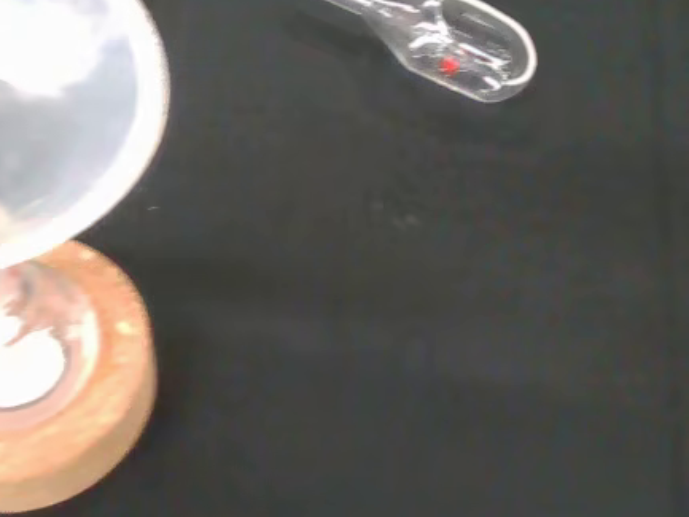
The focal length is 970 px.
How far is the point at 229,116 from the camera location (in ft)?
1.221

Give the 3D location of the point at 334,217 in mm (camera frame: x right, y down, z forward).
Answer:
(-4, -15, 356)

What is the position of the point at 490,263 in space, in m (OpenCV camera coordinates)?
(0.054, 0.002, 0.354)

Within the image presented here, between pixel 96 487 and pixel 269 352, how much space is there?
0.067m

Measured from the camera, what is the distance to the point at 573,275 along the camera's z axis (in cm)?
35.5

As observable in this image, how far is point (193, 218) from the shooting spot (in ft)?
1.145

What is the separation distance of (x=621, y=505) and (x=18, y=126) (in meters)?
0.218

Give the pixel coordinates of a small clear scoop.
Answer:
(433, 37)

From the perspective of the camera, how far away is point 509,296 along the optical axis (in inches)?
13.71

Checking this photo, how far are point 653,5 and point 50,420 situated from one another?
0.310 meters

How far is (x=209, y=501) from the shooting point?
0.302 metres

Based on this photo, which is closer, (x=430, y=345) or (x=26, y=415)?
(x=26, y=415)

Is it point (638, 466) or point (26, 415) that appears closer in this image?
point (26, 415)

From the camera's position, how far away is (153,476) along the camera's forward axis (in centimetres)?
30.4

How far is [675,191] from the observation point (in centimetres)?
38.0

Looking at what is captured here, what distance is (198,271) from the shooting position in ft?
1.112

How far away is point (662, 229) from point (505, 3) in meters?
0.123

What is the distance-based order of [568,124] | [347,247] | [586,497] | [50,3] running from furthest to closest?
[568,124] → [347,247] → [586,497] → [50,3]
